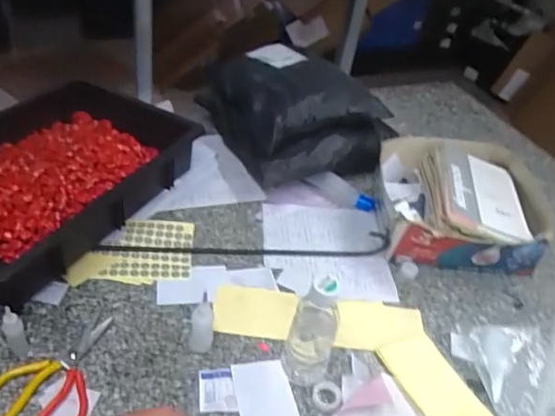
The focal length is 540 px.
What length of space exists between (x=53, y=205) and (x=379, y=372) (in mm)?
539

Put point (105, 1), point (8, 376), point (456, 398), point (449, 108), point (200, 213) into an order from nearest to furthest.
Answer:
point (8, 376) < point (456, 398) < point (200, 213) < point (449, 108) < point (105, 1)

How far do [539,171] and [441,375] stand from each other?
64.7 centimetres

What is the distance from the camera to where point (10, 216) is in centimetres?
79.9

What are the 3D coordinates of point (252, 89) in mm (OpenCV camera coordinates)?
(-49, -235, 1059)

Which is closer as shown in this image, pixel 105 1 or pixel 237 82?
pixel 237 82

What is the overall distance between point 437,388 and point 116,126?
2.319ft

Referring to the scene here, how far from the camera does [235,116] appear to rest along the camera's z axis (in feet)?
3.589

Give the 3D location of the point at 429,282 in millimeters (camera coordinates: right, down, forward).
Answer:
(243, 119, 872)

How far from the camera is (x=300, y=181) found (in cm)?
98.9

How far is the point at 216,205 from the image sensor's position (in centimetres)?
95.0

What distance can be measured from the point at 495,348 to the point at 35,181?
0.740m

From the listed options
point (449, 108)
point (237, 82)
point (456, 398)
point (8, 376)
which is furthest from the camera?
point (449, 108)

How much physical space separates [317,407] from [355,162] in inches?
19.11

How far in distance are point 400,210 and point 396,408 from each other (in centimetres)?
32.3

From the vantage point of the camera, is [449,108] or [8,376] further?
[449,108]

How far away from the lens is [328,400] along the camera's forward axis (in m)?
0.684

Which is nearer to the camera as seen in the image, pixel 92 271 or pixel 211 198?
pixel 92 271

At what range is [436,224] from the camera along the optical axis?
2.807 ft

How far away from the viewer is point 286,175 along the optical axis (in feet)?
3.185

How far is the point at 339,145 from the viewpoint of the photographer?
0.989m

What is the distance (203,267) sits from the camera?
0.827 metres

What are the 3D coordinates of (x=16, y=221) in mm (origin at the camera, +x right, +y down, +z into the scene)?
(-393, 21, 787)
